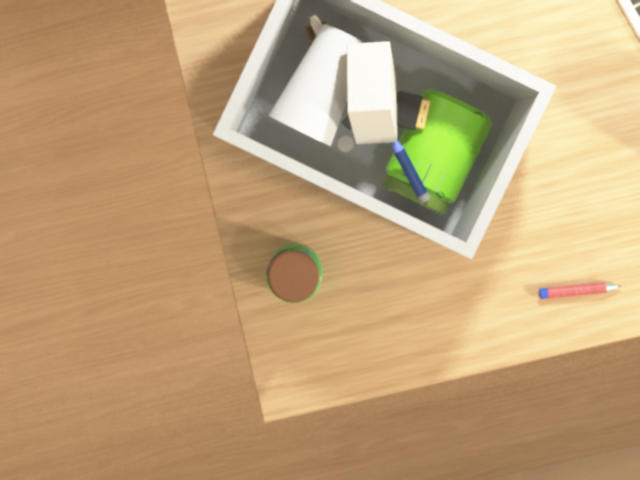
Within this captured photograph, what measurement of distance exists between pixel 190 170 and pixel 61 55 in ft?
1.03

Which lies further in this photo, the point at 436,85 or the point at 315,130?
the point at 436,85

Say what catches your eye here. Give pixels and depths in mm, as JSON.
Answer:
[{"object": "cup", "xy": [318, 87], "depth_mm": 1467}, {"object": "plug", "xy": [411, 110], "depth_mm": 1524}]

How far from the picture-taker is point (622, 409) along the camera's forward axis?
257.0cm

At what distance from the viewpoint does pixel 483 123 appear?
1536 mm

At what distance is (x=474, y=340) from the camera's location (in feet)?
5.33

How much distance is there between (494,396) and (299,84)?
1235mm

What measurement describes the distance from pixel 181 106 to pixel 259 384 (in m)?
1.02

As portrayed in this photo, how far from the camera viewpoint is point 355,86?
1.44 m

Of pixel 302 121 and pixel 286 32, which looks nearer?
pixel 302 121

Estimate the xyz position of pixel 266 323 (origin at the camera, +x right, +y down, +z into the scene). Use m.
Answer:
(-0.063, 0.098, 1.624)

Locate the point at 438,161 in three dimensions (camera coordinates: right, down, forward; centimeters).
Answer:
(13.0, -8.6, 152.5)

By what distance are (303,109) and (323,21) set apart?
0.462 ft

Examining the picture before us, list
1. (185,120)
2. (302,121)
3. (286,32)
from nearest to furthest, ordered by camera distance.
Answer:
1. (302,121)
2. (286,32)
3. (185,120)

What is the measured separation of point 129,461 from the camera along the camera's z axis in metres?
2.57

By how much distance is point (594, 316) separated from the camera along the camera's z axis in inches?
63.94

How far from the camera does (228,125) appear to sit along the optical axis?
144.2 centimetres

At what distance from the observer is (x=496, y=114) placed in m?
1.61
